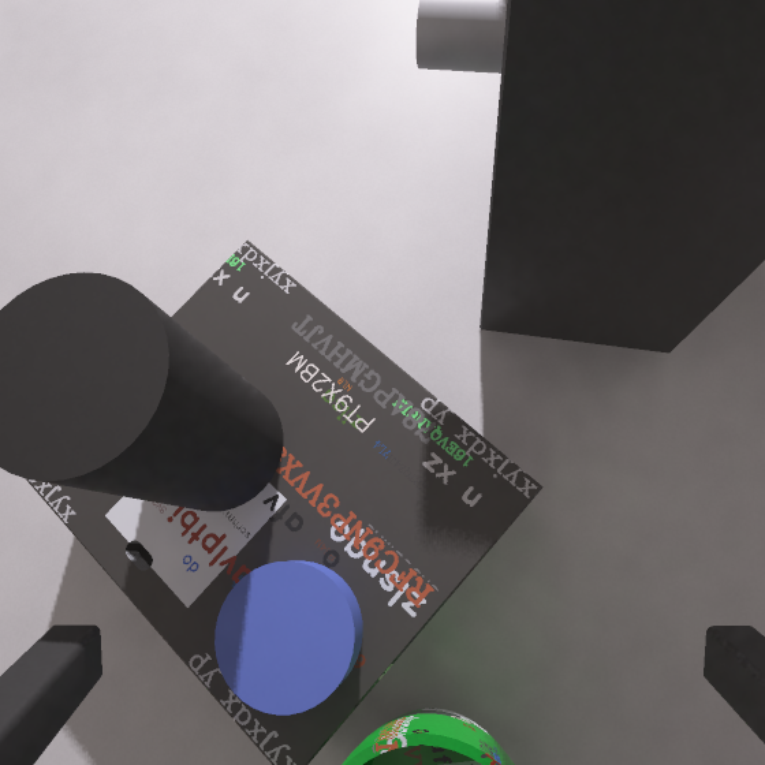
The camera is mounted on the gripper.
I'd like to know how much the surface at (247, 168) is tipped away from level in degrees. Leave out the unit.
0
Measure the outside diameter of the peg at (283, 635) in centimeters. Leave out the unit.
2.9
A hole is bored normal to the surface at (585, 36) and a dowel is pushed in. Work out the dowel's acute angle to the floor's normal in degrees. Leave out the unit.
90
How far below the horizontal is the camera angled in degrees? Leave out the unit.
73
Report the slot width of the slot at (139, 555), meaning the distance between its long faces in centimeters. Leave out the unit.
0.4
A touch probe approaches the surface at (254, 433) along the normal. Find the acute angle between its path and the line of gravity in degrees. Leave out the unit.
90
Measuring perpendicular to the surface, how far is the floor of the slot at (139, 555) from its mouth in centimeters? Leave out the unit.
0.6
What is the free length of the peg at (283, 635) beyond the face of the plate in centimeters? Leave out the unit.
1.1
